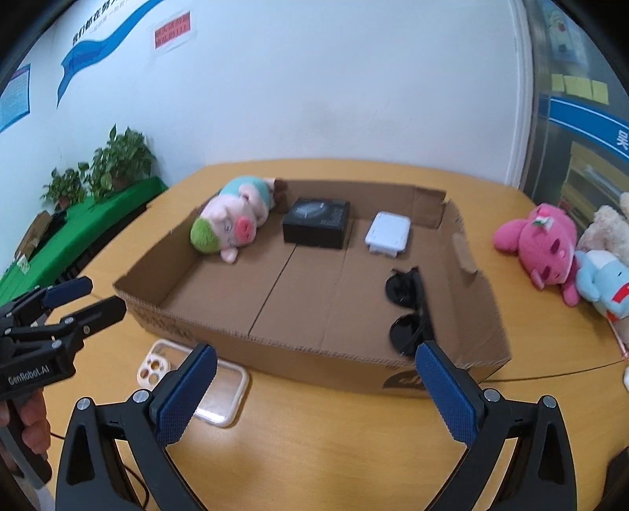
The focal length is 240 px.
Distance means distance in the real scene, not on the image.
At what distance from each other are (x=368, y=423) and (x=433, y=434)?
6.9 centimetres

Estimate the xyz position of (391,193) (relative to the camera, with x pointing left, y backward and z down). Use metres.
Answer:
(-0.143, -0.421, -0.148)

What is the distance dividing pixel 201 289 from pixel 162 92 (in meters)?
1.06

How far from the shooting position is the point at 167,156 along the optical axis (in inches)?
36.87

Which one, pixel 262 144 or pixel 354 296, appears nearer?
pixel 354 296

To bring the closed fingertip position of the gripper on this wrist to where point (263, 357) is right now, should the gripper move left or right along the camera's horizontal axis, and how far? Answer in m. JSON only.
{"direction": "left", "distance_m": 0.048}

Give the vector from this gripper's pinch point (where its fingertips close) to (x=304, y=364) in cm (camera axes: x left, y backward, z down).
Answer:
(1.0, -6.3, 4.0)

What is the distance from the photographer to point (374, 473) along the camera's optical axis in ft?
0.52

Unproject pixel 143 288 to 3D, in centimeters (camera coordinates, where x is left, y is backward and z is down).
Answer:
(24.9, -28.5, 2.3)

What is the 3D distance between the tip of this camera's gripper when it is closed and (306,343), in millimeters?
144

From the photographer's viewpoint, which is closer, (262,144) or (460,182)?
(460,182)

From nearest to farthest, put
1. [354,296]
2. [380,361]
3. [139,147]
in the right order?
[380,361], [354,296], [139,147]

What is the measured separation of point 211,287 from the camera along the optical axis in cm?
34.2

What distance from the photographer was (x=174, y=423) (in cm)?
6.2

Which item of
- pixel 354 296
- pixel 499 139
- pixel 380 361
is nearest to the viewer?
pixel 380 361

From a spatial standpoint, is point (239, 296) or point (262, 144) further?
point (262, 144)

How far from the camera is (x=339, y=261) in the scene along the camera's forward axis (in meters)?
0.37

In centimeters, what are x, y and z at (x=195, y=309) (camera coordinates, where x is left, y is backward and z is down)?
(17.0, -31.0, 5.3)

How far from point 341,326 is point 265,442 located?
158 millimetres

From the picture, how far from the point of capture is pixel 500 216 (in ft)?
1.61

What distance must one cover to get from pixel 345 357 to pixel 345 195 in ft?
1.15

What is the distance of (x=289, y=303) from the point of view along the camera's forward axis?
0.31 metres

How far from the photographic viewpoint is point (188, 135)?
85.2 cm

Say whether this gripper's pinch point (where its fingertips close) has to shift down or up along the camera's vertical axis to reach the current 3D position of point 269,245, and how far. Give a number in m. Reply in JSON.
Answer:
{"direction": "up", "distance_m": 0.083}

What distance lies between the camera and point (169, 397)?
0.07 metres

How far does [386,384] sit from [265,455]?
0.13 meters

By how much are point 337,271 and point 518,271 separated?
1.150 ft
